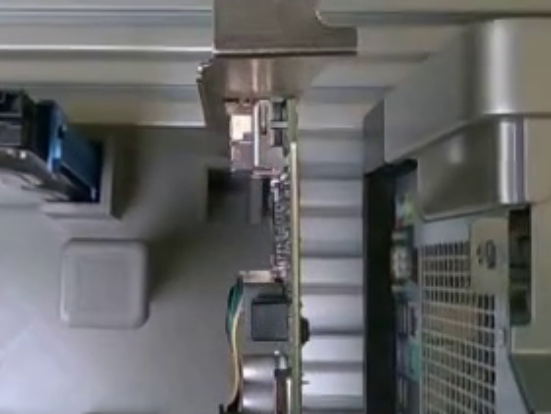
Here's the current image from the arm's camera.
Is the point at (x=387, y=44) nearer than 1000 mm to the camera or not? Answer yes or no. Yes
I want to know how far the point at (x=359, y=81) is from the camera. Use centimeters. 40.9 cm
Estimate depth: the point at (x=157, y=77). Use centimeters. 39.9 cm
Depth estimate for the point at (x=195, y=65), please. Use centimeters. 40.2 cm
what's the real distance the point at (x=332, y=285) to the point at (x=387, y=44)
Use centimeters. 12.9 cm
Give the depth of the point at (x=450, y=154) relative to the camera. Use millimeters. 297 mm
